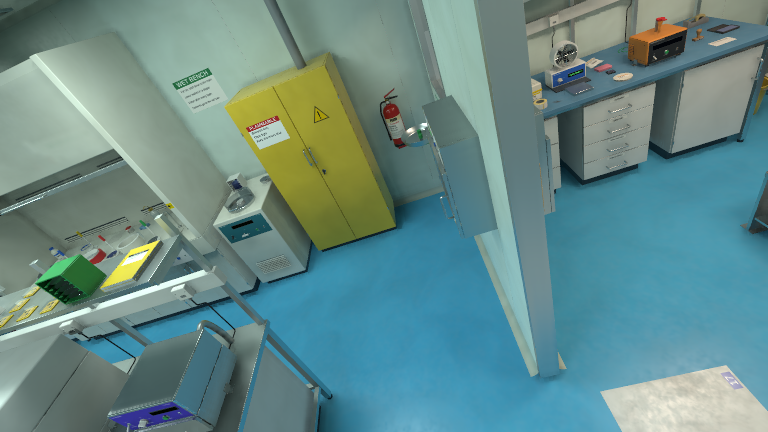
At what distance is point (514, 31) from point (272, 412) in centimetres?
194.6

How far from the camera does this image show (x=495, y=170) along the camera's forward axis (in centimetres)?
131.0

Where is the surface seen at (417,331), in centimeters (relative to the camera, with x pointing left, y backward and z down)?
(-24.0, -245.4, 82.8)

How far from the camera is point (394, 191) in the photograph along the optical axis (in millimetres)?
3659

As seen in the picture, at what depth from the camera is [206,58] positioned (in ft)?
9.18

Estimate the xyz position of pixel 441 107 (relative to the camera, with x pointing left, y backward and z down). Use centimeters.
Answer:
(-30.1, -179.1, -56.8)

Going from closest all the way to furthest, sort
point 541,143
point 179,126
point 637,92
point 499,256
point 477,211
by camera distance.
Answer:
point 541,143
point 477,211
point 499,256
point 637,92
point 179,126

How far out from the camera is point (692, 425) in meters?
1.57

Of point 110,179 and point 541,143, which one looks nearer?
point 541,143

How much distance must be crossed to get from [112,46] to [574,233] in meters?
3.78

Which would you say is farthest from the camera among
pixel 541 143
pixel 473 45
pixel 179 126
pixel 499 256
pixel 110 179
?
pixel 110 179

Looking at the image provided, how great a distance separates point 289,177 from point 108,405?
1.89m

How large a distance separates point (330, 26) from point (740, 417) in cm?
335.3

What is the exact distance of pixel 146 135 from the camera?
8.637 feet

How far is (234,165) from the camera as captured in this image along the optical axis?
3.38 m

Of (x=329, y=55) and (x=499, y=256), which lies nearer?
(x=499, y=256)

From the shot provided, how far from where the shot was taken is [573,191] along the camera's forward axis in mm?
2966

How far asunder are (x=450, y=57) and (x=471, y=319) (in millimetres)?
1693

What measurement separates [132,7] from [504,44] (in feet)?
9.78

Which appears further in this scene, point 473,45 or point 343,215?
point 343,215

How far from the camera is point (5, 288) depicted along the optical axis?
3112mm

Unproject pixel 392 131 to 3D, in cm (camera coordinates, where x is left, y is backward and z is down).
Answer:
(-7.7, -308.9, -76.3)

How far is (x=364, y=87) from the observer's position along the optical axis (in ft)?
9.84
